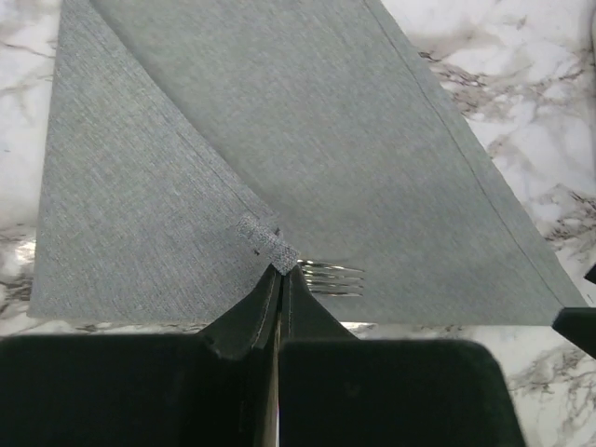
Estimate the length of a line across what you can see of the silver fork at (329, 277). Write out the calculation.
True size: about 2.5 cm
Edge pixels: (327, 295), (332, 263)
Size in the image = sqrt((332 - 327)^2 + (295 - 263)^2) = 32 px
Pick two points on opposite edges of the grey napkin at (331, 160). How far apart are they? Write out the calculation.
True size: about 34.4 cm
Edge pixels: (48, 159), (491, 162)
Size in the image = sqrt((491 - 48)^2 + (162 - 159)^2) = 443 px
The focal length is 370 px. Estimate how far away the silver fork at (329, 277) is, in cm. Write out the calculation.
Distance from the camera = focal length * true size / size in the image = 370 * 2.5 / 32 = 28.9 cm
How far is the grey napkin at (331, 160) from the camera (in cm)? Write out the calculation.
Distance from the camera = focal length * true size / size in the image = 370 * 34.4 / 443 = 28.7 cm
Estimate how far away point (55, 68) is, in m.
0.238
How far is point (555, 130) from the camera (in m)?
0.338
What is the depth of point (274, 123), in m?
0.272
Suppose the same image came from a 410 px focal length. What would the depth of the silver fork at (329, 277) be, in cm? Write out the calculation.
Distance from the camera = focal length * true size / size in the image = 410 * 2.5 / 32 = 32.0 cm
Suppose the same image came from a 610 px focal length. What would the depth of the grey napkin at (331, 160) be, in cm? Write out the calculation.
Distance from the camera = focal length * true size / size in the image = 610 * 34.4 / 443 = 47.4 cm
